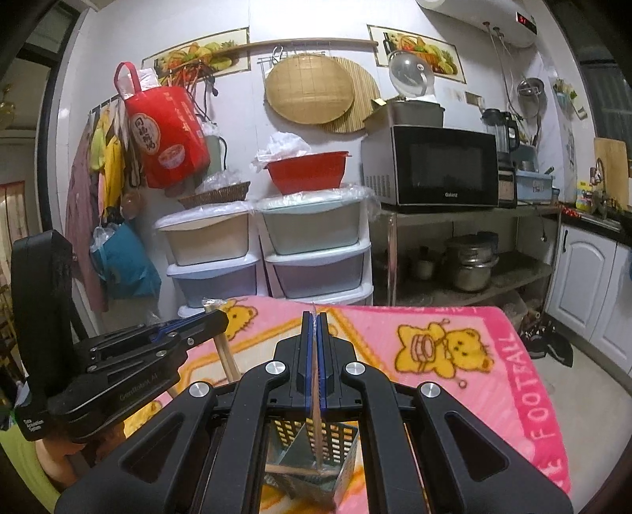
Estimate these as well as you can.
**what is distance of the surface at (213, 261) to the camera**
About 75.3 centimeters

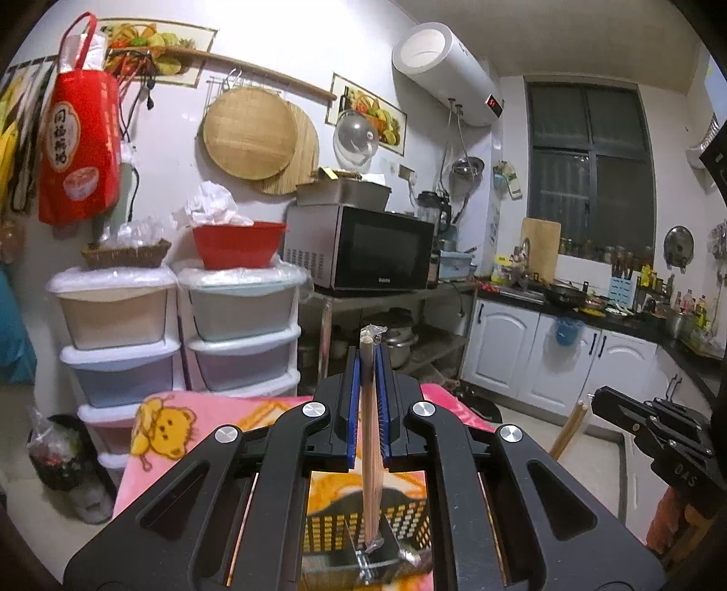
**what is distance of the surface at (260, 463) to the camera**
About 6.4 centimeters

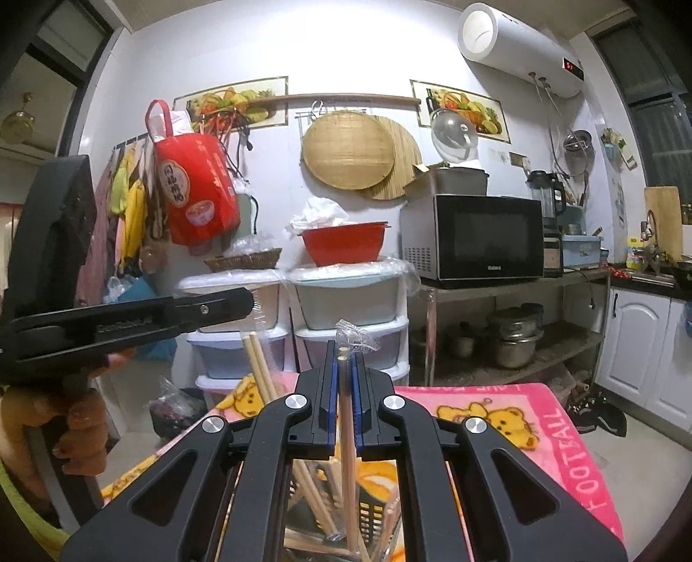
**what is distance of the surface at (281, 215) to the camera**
About 102.2 centimeters

